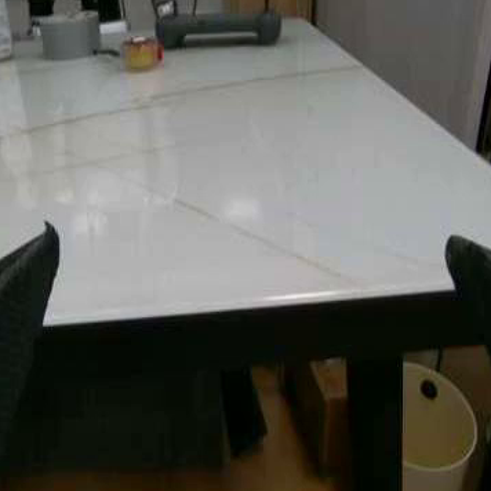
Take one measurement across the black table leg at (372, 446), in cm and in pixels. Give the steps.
True span ≈ 4.2 cm
Edges: (352, 446), (400, 446)
Apparent span = 400 − 352 = 48 px
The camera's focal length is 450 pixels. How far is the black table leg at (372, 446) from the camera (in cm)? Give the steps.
Depth = focal length × true span ÷ apparent span = 450 × 4.2 ÷ 48 = 39.4 cm
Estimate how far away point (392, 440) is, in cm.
39.6
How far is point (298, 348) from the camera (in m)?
0.281
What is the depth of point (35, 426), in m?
1.149
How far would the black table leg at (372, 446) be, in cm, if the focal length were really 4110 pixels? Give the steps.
Depth = focal length × true span ÷ apparent span = 4110 × 4.2 ÷ 48 = 359.6 cm
